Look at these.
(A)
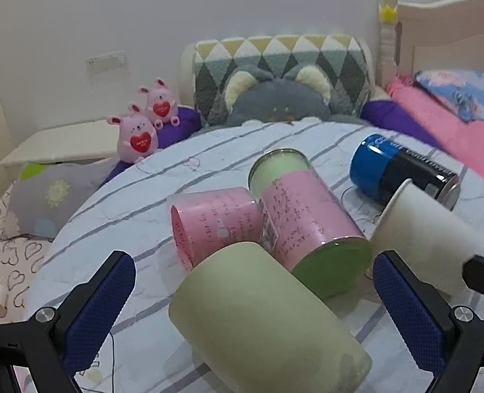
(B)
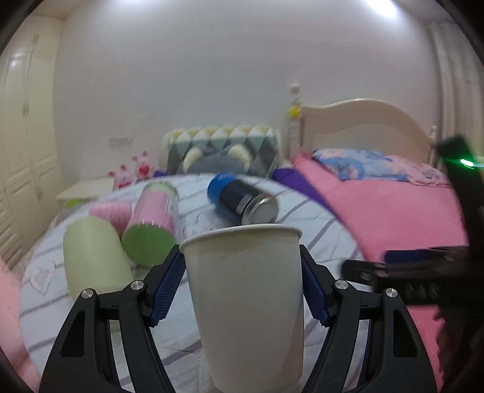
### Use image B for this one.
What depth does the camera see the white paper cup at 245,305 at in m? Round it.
0.07m

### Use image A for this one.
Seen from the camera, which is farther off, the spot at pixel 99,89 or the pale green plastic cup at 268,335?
the spot at pixel 99,89

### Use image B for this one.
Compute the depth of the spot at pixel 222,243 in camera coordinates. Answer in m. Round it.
0.08m

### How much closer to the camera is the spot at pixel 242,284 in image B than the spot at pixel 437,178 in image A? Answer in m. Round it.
0.14m

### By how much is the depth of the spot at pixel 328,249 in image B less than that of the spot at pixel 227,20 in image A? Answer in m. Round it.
0.81m

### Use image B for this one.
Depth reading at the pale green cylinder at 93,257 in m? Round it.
0.12m

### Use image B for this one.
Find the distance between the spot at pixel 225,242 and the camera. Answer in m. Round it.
0.08m

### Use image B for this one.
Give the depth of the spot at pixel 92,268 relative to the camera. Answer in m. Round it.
0.11m

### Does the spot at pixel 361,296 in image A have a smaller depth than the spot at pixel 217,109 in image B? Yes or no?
yes

